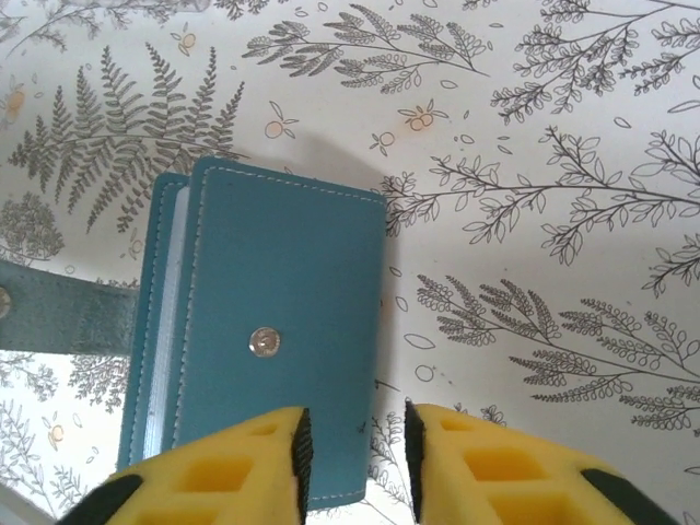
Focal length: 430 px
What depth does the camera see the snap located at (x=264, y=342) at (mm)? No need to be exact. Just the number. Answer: 128
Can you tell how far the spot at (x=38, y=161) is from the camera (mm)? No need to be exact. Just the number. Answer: 236
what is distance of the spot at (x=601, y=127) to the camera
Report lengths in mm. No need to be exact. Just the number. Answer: 142
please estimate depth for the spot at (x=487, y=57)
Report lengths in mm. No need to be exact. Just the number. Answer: 158
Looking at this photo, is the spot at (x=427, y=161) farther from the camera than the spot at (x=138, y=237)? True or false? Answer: False.
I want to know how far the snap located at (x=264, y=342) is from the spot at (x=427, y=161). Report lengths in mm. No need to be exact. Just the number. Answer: 89
